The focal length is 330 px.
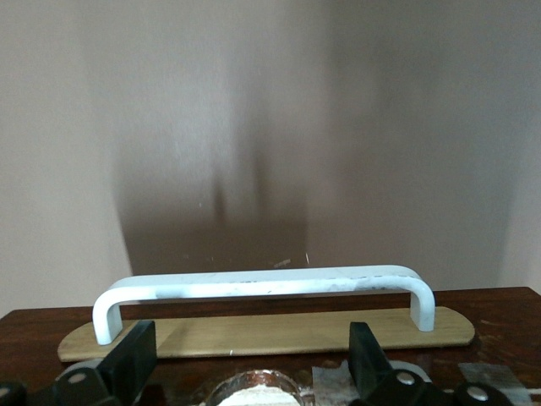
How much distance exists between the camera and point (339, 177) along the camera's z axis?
289 millimetres

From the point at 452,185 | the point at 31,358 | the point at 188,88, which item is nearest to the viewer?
the point at 31,358

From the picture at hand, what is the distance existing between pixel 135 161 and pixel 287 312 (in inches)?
7.54

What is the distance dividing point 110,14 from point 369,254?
29.8 cm

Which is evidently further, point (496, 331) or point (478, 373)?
point (496, 331)

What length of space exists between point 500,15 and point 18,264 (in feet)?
1.563

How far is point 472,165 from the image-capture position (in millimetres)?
283

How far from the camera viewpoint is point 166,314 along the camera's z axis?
0.615 ft

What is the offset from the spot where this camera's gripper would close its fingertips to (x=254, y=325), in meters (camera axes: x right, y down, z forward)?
(0.001, 0.000, 0.006)

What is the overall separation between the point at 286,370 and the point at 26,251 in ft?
0.985

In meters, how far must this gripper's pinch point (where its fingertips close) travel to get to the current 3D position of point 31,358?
0.116

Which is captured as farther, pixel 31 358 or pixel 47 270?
pixel 47 270

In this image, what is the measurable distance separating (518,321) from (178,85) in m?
0.280

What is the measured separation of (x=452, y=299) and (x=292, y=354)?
110mm

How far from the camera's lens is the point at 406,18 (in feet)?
0.818

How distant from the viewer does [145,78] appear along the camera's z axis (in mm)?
265

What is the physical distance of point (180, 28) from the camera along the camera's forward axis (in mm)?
254

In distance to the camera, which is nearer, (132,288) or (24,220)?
(132,288)

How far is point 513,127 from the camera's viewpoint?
10.75 inches

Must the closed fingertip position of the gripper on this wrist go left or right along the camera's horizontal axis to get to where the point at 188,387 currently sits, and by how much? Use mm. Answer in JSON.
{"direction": "left", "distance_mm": 27}

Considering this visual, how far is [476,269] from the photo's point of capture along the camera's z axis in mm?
315

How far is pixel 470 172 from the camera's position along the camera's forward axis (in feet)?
0.937

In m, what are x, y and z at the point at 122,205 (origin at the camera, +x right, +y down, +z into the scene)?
(-0.139, -0.001, 0.300)

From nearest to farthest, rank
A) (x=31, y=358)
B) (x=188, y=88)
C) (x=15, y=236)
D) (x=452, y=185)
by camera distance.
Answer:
(x=31, y=358)
(x=188, y=88)
(x=452, y=185)
(x=15, y=236)

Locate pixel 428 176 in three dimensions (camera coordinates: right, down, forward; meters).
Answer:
(0.136, -0.027, 0.287)

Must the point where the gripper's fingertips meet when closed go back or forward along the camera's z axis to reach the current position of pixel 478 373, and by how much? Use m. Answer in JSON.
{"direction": "back", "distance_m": 0.019}

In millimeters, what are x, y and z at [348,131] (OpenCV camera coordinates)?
(64, -63, 276)
